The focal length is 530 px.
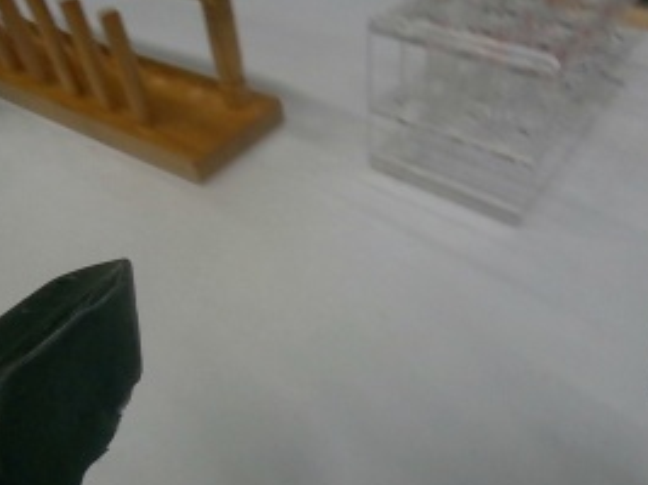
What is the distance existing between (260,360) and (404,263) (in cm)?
7.1

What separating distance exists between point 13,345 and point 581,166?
0.256 metres

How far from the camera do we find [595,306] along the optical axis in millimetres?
192

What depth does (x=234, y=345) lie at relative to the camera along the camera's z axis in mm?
190

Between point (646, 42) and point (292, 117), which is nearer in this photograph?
point (292, 117)

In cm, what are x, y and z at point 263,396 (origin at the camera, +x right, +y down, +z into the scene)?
(-2.0, 5.1, 17.5)

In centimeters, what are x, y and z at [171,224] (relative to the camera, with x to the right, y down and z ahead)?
(-6.9, -0.8, 24.1)

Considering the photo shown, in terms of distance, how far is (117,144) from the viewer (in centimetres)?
28.3

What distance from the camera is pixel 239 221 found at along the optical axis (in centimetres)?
24.0

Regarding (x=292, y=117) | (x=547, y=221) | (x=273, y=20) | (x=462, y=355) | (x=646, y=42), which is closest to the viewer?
(x=462, y=355)

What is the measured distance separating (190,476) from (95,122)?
0.201 metres

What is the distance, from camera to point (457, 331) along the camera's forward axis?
0.188m

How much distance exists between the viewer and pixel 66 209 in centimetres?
25.4

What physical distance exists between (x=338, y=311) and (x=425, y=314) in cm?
3.3

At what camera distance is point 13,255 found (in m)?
0.232

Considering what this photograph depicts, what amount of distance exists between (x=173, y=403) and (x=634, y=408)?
14.9 cm

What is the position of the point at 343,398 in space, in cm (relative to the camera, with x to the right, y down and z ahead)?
(0.6, 5.1, 17.2)

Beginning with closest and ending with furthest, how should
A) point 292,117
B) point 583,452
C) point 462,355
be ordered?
point 583,452, point 462,355, point 292,117

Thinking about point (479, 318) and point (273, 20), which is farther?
point (273, 20)

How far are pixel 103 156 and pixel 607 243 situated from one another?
250 millimetres

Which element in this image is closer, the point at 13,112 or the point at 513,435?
the point at 513,435

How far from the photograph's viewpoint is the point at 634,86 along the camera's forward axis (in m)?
0.307

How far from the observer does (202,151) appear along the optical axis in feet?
0.833
